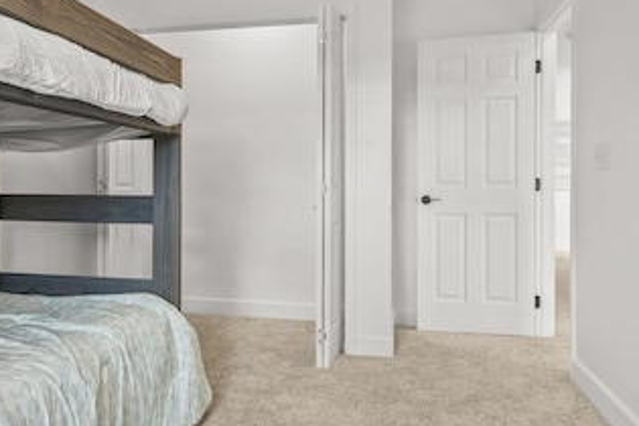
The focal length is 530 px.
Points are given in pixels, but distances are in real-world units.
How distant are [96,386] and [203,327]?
2.17 meters

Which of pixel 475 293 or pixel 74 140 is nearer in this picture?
pixel 74 140

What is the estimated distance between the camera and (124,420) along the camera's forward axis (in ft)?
5.12

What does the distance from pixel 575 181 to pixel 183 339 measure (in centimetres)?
200

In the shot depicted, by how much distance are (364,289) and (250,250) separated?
47.2 inches

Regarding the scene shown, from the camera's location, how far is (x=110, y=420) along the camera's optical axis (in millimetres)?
1491

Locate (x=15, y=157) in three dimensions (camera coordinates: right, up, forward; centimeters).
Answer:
(-171, 31, 282)

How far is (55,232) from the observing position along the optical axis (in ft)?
10.2

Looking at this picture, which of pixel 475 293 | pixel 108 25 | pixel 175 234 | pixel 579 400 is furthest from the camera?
pixel 475 293

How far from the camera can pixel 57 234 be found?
10.3 feet

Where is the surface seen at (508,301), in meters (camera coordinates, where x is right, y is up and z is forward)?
(1.20, -0.57, 3.52)

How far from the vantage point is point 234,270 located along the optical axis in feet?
13.1

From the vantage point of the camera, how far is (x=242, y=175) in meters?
3.99

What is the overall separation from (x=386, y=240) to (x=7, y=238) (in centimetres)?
210

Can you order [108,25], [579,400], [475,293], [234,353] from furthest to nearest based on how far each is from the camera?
[475,293]
[234,353]
[579,400]
[108,25]

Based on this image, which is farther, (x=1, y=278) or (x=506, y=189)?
(x=506, y=189)

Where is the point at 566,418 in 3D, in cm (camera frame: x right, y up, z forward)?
(100, -84, 226)

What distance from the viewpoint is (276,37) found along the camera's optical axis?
12.8 ft

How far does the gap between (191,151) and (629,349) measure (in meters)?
3.09

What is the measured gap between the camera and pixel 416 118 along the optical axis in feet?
12.0

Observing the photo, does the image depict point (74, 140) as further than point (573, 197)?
No

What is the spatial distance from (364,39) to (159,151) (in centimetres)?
153

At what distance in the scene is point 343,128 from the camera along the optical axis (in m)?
3.08
